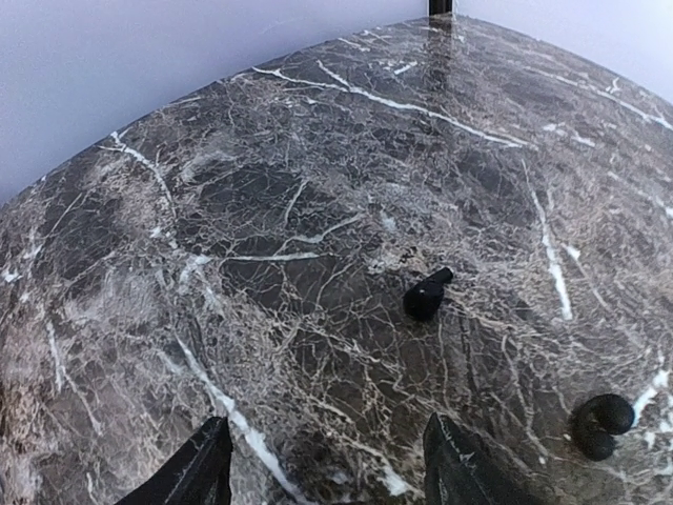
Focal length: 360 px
**Question:** Find the distance between point (481, 279) and point (102, 402). Measure in inches.
**Answer:** Looks like 7.1 in.

**Question:** What's the z-distance of point (357, 139) from the camera? Measure in inches.
**Answer:** About 9.1 in.

**Question:** Point (310, 43) to point (357, 139), how far? Measure in inches.
**Answer:** About 11.0 in, straight-line.

**Question:** Does point (556, 105) or point (102, 402) sit farther from the camera?
**Answer:** The farther one is point (556, 105).

**Question:** Which is the more faraway one, point (481, 279) or point (216, 76)?
**Answer:** The farther one is point (216, 76).

**Question:** Camera-to-point (310, 43) range? Measure in inches.
**Answer:** The camera is 16.6 in from point (310, 43).

